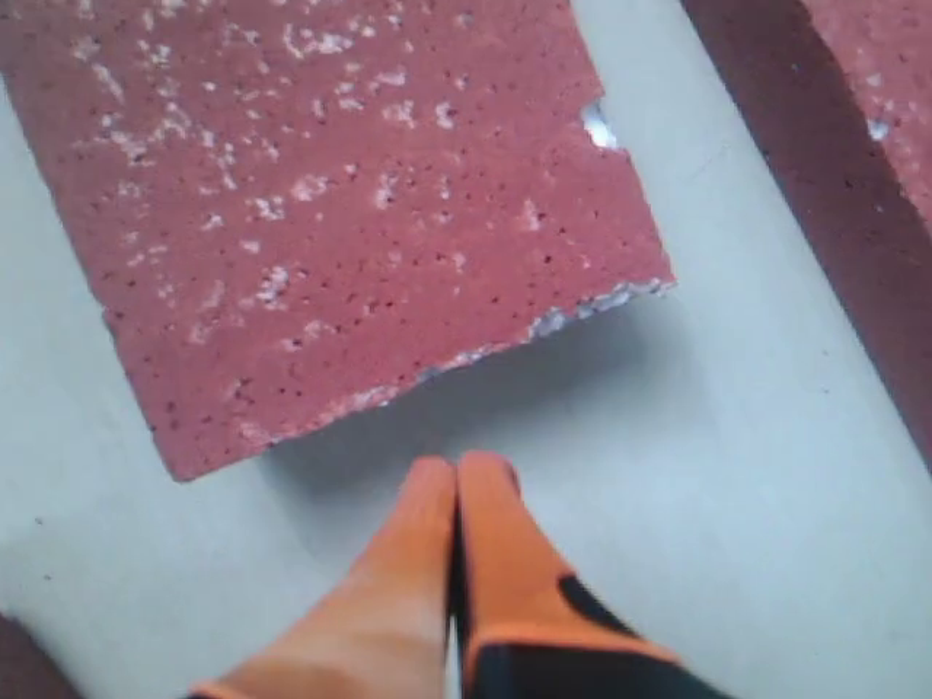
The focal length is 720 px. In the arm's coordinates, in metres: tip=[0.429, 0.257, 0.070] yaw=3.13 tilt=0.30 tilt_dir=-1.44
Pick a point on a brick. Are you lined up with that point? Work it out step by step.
Brick: pixel (337, 204)
Spot straight below the gripper: (470, 415)
Offset right in the picture ≈ -0.030 m
Offset up in the picture ≈ 0.055 m
Picture right, in the arm's axes = (cos(yaw), sin(yaw)) = (cos(3.13), sin(3.13)) = (-1.000, 0.012)
Picture up, in the arm's axes = (-sin(yaw), cos(yaw)) = (-0.012, -1.000)
Move = offset right · picture right + offset up · picture up = -0.030 · (-1.000, 0.012) + 0.055 · (-0.012, -1.000) = (0.029, -0.055) m
Goal = tip + move = (0.429, 0.257) + (0.029, -0.055) = (0.458, 0.202) m
Distance to move = √(0.029² + (-0.055)²) = 0.062 m
Lined up (within 0.02 m)? 0.062 ≥ 0.02, so no
